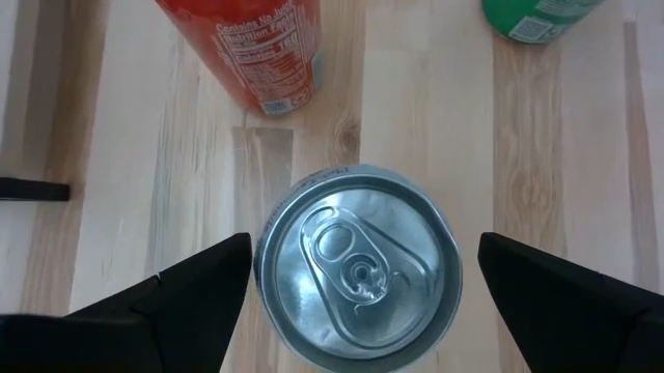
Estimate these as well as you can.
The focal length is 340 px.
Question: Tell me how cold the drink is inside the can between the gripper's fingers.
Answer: I can't tell the drink's temperature from a photo.

Question: How far away does the silver can at [357, 279] sit from the point where this was shot?
Answer: 9.9 centimetres.

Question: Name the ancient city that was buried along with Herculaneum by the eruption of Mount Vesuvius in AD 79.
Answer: The city was Pompeii.

Question: The spot at pixel [365, 185] or the spot at pixel [508, 234]: which one is nearer the camera?
Answer: Closer: the spot at pixel [365, 185]

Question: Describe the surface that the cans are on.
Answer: They are on a light wooden surface made of strips with varied grain.

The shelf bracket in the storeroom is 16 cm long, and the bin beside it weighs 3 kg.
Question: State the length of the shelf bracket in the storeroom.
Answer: 16 cm

Question: Between the spot at pixel [553, 311] and the spot at pixel [508, 234], how far is it?
Answer: Around 15.0 centimetres, point to point.

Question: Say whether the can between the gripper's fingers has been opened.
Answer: No, its top still looks sealed.

